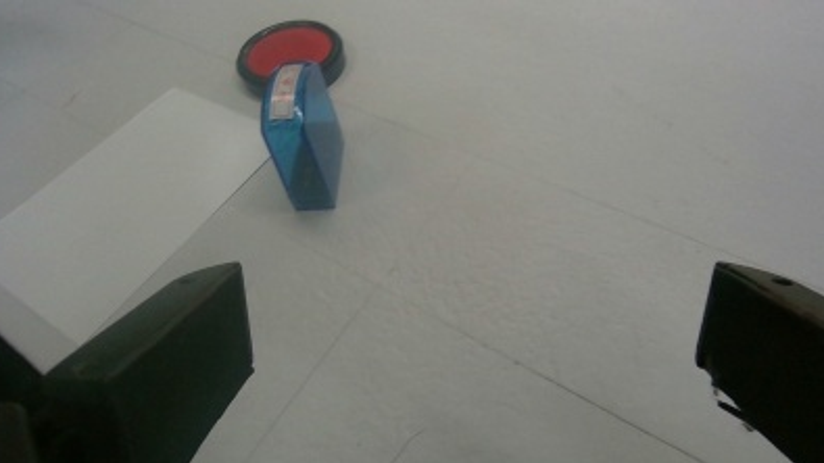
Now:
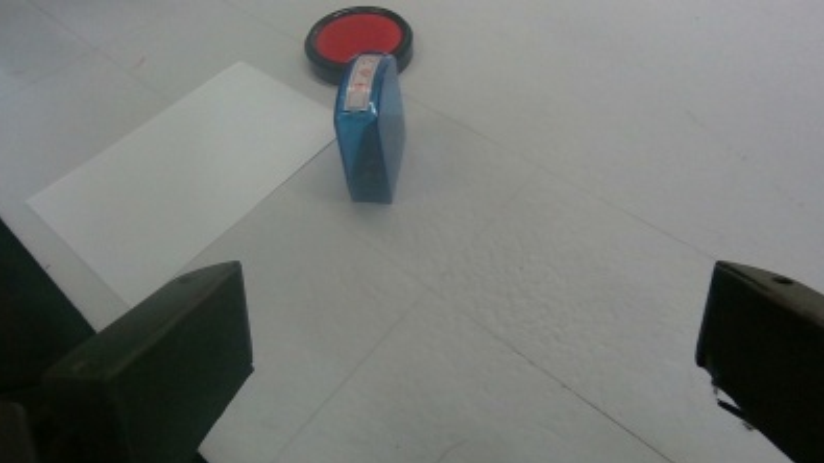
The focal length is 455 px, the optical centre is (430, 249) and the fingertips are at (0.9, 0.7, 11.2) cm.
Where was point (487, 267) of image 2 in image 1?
[433, 258]
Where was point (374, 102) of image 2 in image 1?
[299, 108]
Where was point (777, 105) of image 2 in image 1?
[697, 72]
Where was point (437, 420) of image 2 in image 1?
[395, 413]
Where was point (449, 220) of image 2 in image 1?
[392, 217]
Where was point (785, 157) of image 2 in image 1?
[708, 119]
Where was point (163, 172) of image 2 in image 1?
[103, 205]
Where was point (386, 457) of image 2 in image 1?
[349, 457]
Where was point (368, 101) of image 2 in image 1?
[292, 108]
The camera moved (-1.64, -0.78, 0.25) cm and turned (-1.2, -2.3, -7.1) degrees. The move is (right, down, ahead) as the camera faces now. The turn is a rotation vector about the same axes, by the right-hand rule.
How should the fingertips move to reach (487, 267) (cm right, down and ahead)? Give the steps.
In image 1: (433, 258)
Lens distortion: small
Without the rotation = (433, 258) rotated by (1.2, 2.3, 7.1) degrees = (451, 250)
Parallax in x = 451 − 487 = -36 px
Pixels from centre = 451 − 430 = 21 px
Depth = (focal length × move right − pixels from centre × move ahead) ÷ parallax = (455 × (-1.64) − 21 × 0.25) ÷ (-36) = (-746.2 − 5.25) ÷ (-36) = -751.45 ÷ (-36) = 20.9 cm
Right of the camera = (x − centre x) × depth ÷ focal length = (487 − 430) × 20.9 ÷ 455 = 2.6 cm
Down from the camera = (y − centre y) × depth ÷ focal length = (267 − 249) × 20.9 ÷ 455 = 0.8 cm
From the fingertips = (right, down, depth) − fingertips = (2.6, 0.8, 20.9) − (0.9, 0.7, 11.2) = (1.7, 0.1, 9.7) cm
Between the fingers? no
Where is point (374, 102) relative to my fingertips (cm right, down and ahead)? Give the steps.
In image 1: (299, 108)
Lens distortion: small
Without the rotation = (299, 108) rotated by (1.2, 2.3, 7.1) degrees = (337, 85)
Parallax in x = 337 − 374 = -37 px
Pixels from centre = 337 − 430 = -93 px
Depth = (focal length × move right − pixels from centre × move ahead) ÷ parallax = (455 × (-1.64) − (-93) × 0.25) ÷ (-37) = (-746.2 − (-23.25)) ÷ (-37) = -722.95 ÷ (-37) = 19.5 cm
Right of the camera = (x − centre x) × depth ÷ focal length = (374 − 430) × 19.5 ÷ 455 = -2.4 cm
Down from the camera = (y − centre y) × depth ÷ focal length = (102 − 249) × 19.5 ÷ 455 = -6.3 cm
From the fingertips = (right, down, depth) − fingertips = (-2.4, -6.3, 19.5) − (0.9, 0.7, 11.2) = (-3.3, -7.0, 8.3) cm
Between the fingers? no
